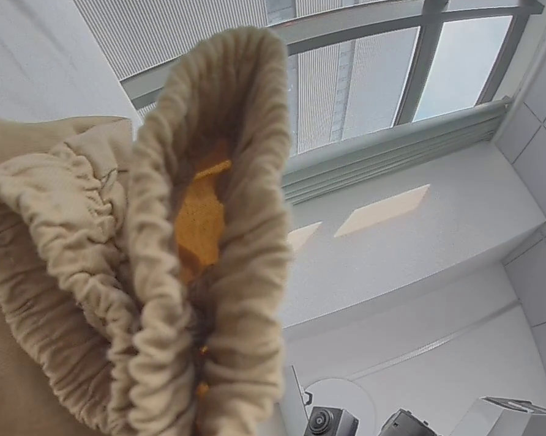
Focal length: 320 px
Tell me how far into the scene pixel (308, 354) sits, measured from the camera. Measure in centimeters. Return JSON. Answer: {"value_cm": 245.8}
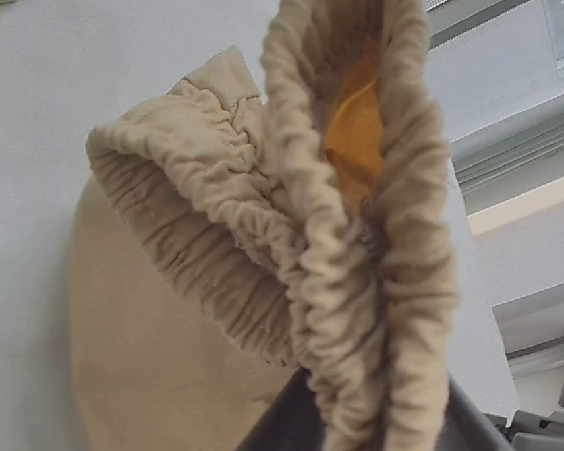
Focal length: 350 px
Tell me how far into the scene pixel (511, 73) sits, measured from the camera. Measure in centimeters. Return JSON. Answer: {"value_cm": 131.3}
